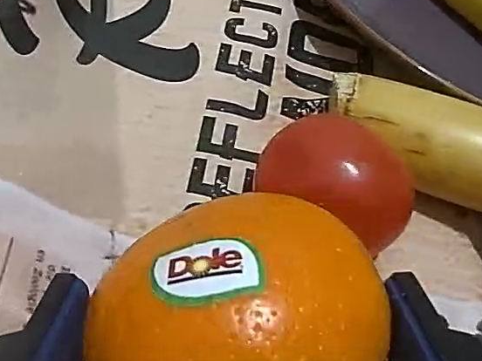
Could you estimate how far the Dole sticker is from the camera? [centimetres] 9.5
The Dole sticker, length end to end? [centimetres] 2.0
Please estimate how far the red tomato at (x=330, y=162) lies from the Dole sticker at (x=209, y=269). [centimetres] 6.7
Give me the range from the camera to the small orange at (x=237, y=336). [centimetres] 8.7
